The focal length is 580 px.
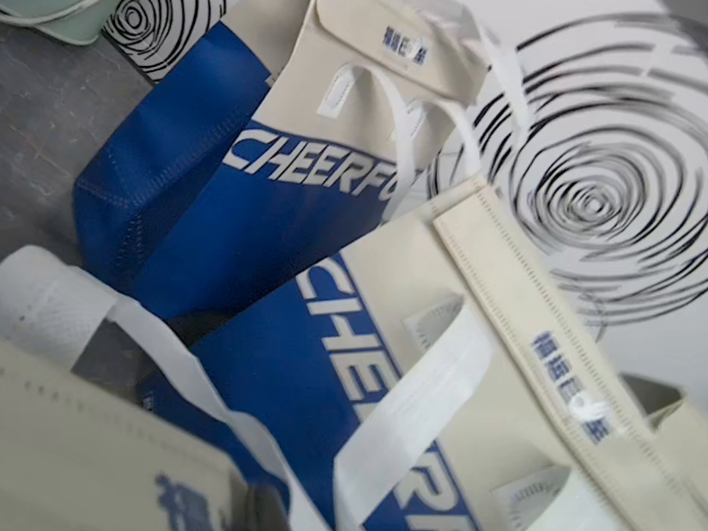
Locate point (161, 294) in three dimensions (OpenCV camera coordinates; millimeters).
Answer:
(-130, 18, 374)

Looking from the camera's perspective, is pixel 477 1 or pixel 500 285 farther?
pixel 477 1

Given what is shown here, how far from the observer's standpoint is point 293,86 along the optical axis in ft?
0.978

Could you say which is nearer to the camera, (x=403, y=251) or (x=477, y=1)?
(x=403, y=251)

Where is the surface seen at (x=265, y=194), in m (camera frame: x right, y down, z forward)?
(-0.055, -0.041, 0.343)

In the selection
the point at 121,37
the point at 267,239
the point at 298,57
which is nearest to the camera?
the point at 298,57

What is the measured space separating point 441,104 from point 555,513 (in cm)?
22.5

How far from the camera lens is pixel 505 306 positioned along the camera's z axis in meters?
0.306

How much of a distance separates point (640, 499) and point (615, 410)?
35mm

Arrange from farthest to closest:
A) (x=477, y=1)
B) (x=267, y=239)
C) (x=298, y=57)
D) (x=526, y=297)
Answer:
(x=477, y=1)
(x=267, y=239)
(x=526, y=297)
(x=298, y=57)

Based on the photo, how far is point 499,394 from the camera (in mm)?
314

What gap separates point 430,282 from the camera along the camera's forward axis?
0.313 meters

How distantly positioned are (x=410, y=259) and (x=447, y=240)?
2.2cm

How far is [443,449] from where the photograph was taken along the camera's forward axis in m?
0.320

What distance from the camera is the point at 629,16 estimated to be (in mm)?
526

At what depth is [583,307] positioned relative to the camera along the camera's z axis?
71.2cm

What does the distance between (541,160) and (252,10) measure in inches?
15.40

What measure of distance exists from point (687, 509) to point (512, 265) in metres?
0.119

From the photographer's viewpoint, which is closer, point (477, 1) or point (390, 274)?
point (390, 274)

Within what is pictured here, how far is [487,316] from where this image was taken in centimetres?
30.8

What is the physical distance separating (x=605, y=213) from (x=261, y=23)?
45.1 cm

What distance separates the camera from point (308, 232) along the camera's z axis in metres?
0.405

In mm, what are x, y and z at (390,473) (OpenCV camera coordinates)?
(13, 83, 273)
